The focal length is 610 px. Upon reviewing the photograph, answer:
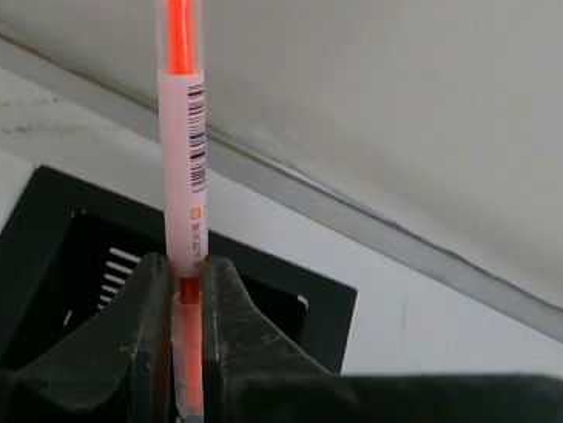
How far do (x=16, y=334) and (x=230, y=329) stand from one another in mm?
89

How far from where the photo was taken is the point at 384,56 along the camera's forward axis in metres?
0.282

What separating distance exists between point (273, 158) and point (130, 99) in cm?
9.6

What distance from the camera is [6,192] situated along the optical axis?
16.8cm

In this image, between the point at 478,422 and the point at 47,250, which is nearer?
the point at 478,422

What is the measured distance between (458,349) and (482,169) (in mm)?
102

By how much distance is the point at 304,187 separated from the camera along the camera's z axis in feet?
1.204

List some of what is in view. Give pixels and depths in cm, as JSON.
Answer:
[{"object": "black box", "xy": [28, 263], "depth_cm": 16.3}, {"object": "wall", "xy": [460, 22], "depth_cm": 25.5}, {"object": "orange pen", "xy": [181, 116], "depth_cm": 12.7}]

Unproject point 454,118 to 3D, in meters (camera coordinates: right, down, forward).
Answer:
(0.082, -0.045, 0.299)

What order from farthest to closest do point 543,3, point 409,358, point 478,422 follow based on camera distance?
point 409,358
point 543,3
point 478,422

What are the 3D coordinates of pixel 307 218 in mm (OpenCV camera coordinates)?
(14, 4, 352)

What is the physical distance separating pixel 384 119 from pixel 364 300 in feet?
0.326

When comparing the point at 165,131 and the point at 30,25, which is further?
the point at 30,25

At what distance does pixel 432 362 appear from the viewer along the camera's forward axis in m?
0.340

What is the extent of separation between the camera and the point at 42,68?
0.346 m

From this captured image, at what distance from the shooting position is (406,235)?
37.7 centimetres

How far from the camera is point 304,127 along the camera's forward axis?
1.119ft

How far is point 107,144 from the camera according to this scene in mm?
328
